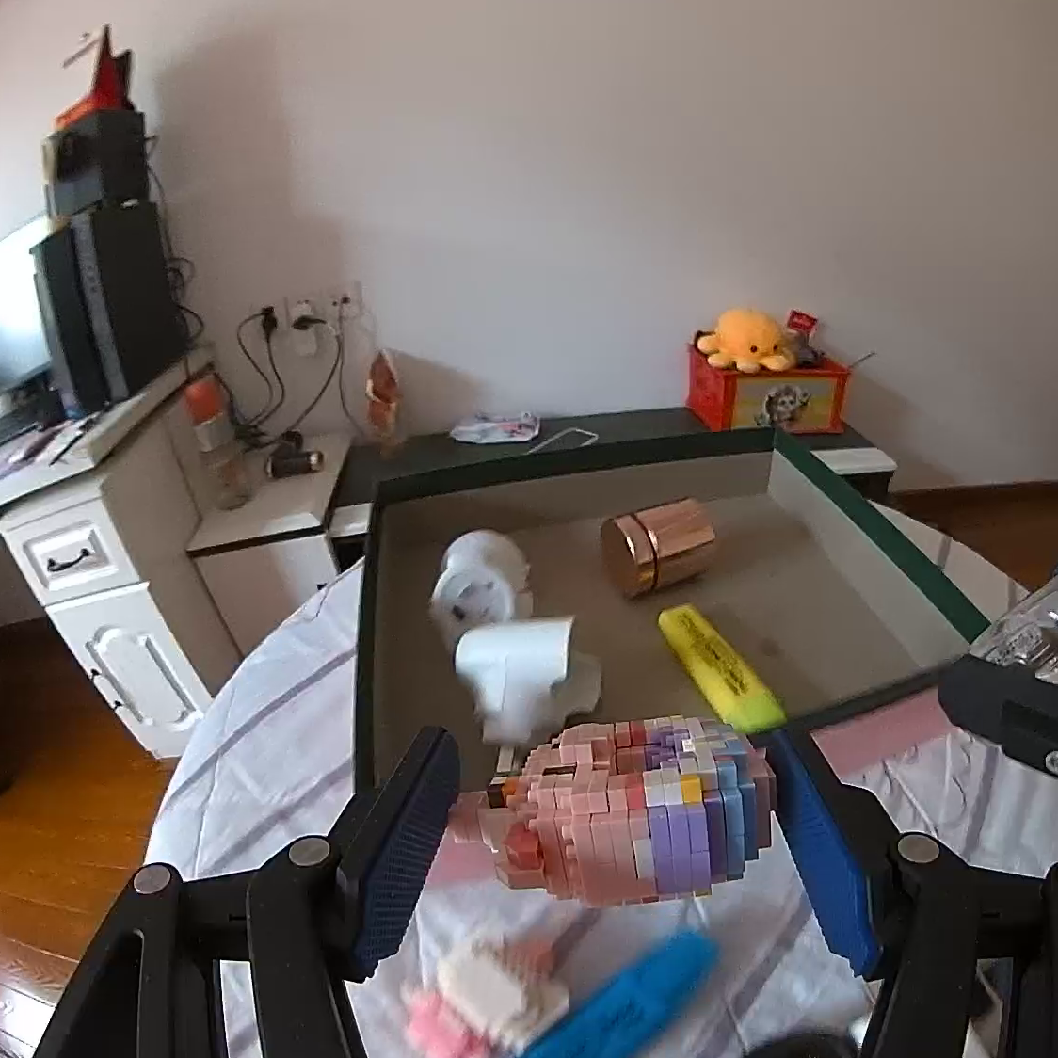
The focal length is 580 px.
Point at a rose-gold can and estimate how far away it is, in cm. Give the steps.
Position in the image: (649, 549)
Endpoints: (604, 563), (713, 529)
Span in the image = √((713 - 604)² + (563 - 529)²) = 114 px
Physical span ≈ 6.3 cm
Depth = focal length · physical span / span in the image = 580 · 6.3 / 114 = 32.1 cm
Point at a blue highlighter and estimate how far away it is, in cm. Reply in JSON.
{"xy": [598, 1037], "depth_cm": 14.5}
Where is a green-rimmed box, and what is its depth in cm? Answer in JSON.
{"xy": [817, 587], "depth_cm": 33.5}
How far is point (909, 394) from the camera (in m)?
1.483
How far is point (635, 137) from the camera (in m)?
0.948
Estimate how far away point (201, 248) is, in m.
0.845
